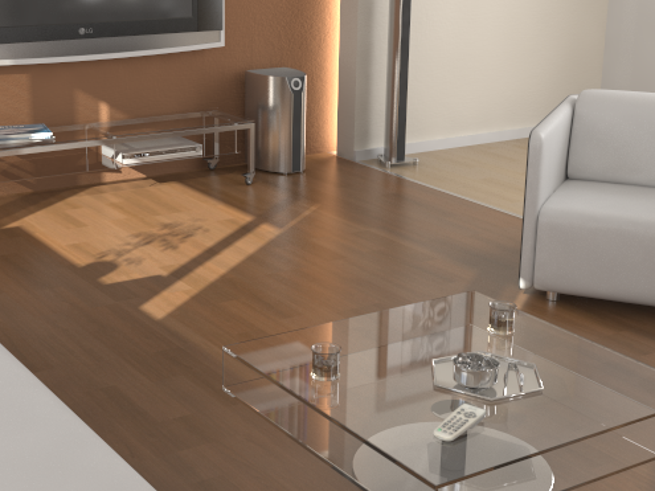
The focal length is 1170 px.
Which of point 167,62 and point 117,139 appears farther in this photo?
point 167,62

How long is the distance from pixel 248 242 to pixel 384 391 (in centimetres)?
227

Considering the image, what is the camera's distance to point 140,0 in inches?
230

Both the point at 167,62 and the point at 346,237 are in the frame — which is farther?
the point at 167,62

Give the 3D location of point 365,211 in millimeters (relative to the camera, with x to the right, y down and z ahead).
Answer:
(183, -166, 5659)

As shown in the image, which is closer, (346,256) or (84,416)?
(84,416)

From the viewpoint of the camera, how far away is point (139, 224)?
536 centimetres

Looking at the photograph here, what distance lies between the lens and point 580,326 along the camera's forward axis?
4.25m

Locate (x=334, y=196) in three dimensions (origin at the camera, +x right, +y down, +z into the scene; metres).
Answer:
(0.03, -0.25, 5.91)

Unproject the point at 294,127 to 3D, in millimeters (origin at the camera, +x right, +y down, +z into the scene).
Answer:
(-178, -630, 6263)

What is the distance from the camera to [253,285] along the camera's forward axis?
4586 mm

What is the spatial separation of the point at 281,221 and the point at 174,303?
3.91 feet

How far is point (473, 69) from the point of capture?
7017 mm

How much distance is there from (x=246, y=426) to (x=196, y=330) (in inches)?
30.8

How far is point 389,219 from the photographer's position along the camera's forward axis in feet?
18.2

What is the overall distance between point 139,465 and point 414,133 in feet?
13.3

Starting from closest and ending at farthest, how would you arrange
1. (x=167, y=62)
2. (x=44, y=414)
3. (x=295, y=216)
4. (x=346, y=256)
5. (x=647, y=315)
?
(x=44, y=414)
(x=647, y=315)
(x=346, y=256)
(x=295, y=216)
(x=167, y=62)

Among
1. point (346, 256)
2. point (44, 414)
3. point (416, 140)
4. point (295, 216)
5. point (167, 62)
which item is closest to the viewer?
point (44, 414)

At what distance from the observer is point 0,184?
18.9ft

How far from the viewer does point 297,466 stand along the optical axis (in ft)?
10.4

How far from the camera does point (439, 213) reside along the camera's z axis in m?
5.64

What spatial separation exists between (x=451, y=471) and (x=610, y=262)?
1.94 meters

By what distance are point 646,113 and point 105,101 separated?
2.73m
